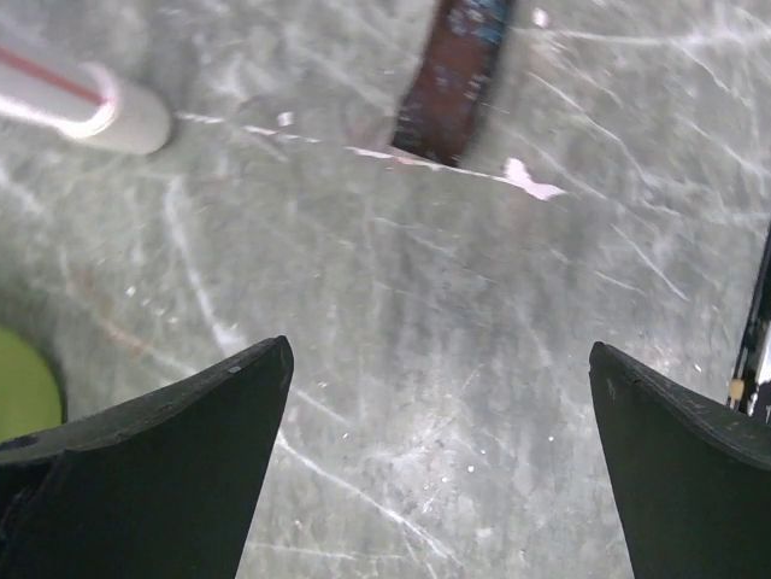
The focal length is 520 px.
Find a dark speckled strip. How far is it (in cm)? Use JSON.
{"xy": [437, 113], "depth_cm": 23.4}
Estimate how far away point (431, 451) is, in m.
0.273
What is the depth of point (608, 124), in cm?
26.3
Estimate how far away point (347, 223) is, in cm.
27.5
